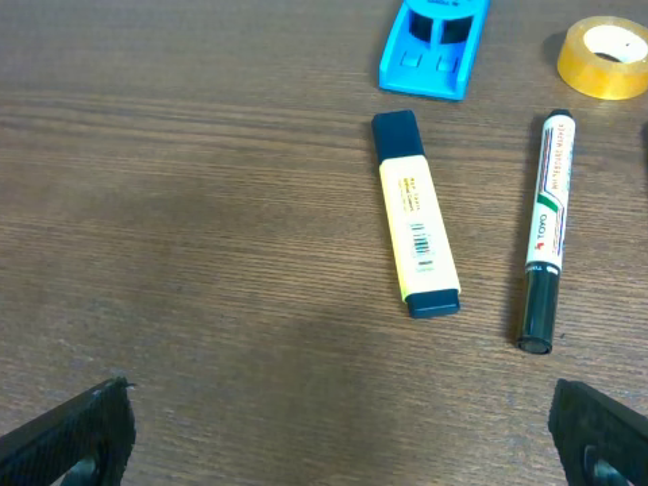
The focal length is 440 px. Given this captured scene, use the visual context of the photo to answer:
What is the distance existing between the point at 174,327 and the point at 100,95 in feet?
0.626

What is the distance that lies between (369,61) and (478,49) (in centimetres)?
7.4

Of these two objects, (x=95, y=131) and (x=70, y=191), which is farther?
(x=95, y=131)

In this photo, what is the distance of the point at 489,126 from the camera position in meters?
0.251

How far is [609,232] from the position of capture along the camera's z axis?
8.14 inches

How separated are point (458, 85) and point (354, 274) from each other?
0.133 m

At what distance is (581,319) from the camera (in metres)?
0.187

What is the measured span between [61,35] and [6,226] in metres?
0.184

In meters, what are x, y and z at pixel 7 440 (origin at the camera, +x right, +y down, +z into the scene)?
(-0.048, 0.030, 0.068)

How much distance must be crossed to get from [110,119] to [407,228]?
212 mm

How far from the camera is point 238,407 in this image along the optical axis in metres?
0.185

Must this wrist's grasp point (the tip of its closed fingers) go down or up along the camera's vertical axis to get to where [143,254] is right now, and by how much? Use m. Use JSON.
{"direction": "up", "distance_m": 0.029}

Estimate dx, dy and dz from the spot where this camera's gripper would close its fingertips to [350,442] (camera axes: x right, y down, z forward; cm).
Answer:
(0.6, 4.4, 7.8)

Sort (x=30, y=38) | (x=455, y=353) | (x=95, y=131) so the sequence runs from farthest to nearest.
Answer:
(x=30, y=38), (x=95, y=131), (x=455, y=353)

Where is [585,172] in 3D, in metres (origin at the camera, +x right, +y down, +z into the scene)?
(0.140, -0.038, 0.227)

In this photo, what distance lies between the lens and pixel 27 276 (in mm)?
233

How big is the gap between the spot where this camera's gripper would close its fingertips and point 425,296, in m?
0.101

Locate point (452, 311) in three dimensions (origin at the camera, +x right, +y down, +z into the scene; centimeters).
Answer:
(5.7, 3.0, 18.9)

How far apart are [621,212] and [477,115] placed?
9.6 cm

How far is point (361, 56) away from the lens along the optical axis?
0.979 feet

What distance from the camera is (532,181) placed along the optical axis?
228 mm

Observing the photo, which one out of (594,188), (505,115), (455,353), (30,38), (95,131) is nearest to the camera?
(455,353)

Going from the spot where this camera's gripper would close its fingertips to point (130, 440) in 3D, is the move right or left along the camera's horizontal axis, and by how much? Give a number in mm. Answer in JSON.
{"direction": "left", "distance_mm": 46}

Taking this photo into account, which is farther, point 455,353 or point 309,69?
point 309,69

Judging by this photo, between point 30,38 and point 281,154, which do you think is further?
point 30,38

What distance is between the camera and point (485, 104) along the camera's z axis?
26.1 cm

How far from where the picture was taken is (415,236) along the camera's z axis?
202 millimetres
